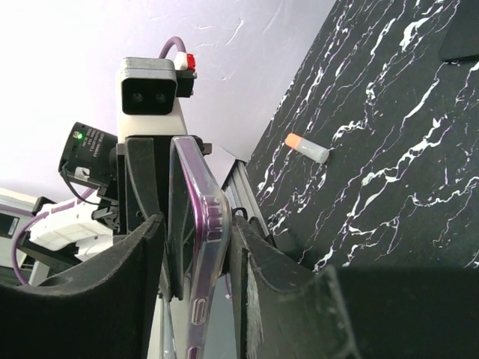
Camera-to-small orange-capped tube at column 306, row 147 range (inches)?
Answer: I'd say 20.6 in.
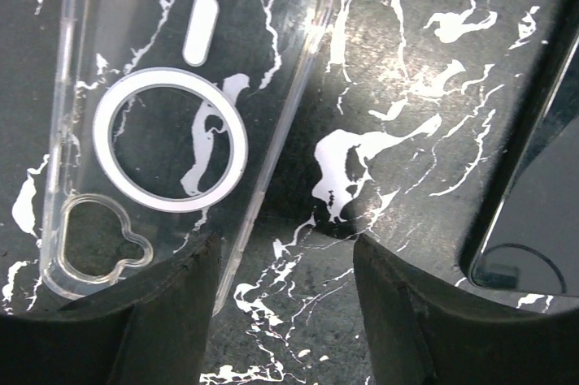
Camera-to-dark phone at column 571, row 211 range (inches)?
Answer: I'd say 5.7 in.
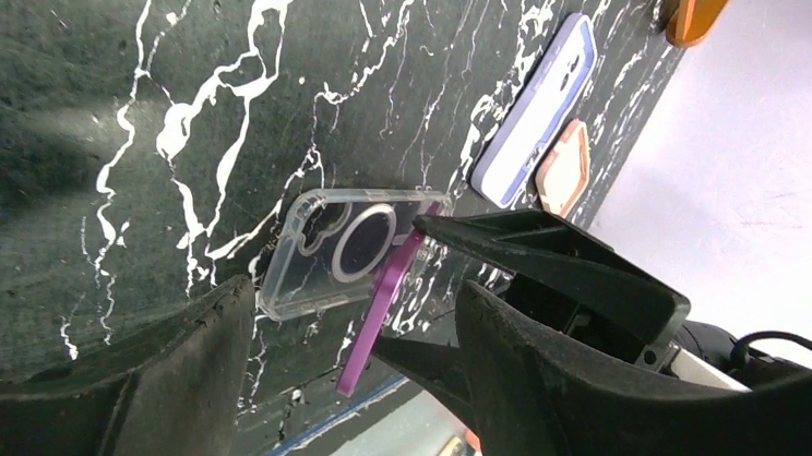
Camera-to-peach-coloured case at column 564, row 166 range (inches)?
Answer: I'd say 19.6 in.
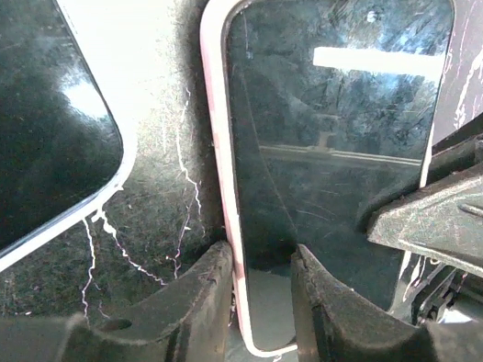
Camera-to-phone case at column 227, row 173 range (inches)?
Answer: I'd say 4.9 in.
